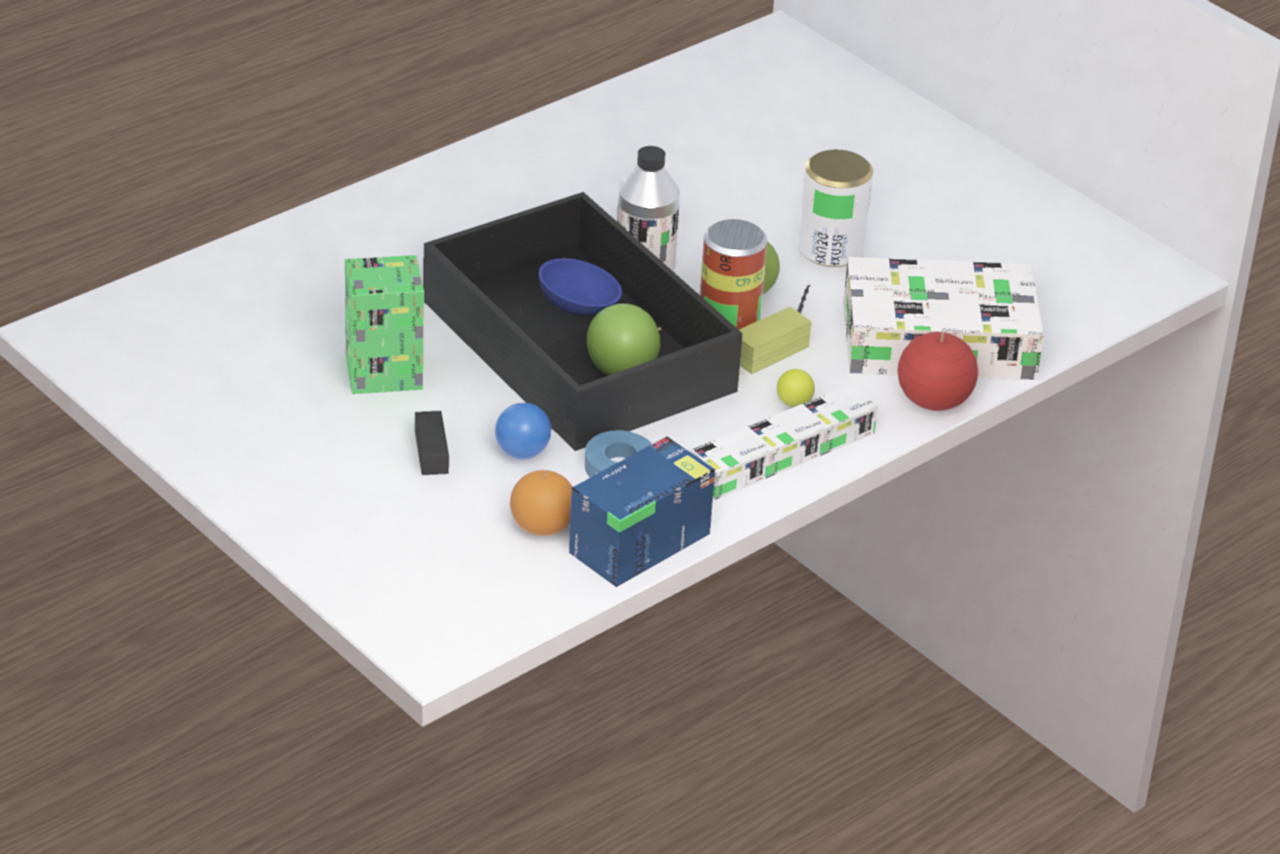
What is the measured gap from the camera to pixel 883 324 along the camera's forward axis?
3.371m

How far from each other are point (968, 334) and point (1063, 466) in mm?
573

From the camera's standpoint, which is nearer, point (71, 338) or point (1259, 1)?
point (71, 338)

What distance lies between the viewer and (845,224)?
3.518 metres

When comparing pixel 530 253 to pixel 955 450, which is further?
pixel 955 450

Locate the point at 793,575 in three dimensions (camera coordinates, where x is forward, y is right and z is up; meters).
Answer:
(4.378, 0.206, -0.199)

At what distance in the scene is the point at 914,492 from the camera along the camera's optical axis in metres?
4.146

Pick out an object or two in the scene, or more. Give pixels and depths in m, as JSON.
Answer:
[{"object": "bowl", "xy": [578, 286], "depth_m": 3.417}]

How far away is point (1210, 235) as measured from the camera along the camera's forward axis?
3.561 m

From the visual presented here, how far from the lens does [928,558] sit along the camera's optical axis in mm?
4175

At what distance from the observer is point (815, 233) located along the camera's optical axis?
11.589 ft

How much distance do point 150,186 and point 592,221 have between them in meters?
1.706

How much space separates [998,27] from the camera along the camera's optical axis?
145.62 inches

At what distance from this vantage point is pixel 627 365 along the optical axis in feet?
10.917

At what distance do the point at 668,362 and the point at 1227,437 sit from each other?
1609 millimetres

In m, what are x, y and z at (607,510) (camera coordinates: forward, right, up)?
(3.070, -0.031, -0.079)

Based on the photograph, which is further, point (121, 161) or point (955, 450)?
point (121, 161)

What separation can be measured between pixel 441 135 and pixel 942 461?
141.8cm
